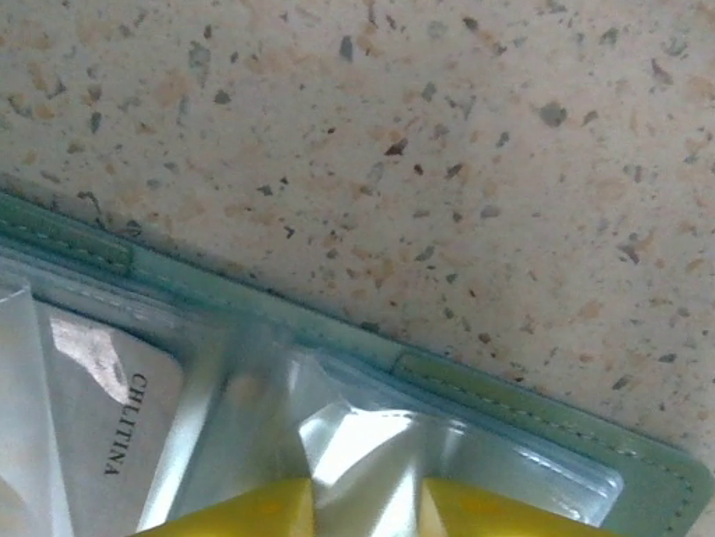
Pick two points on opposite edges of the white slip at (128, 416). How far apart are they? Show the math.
Real size ~ 2.0 cm
Edge pixels: (56, 428), (175, 410)
Apparent size = sqrt((175 - 56)**2 + (428 - 410)**2) = 120 px
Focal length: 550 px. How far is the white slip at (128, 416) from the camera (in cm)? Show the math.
Depth = focal length * real size / apparent size = 550 * 2.0 / 120 = 9.2 cm
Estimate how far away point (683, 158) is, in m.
0.08
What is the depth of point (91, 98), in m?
0.08
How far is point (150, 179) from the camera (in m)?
0.08
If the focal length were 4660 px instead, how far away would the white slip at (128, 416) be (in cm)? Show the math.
Depth = focal length * real size / apparent size = 4660 * 2.0 / 120 = 77.7 cm
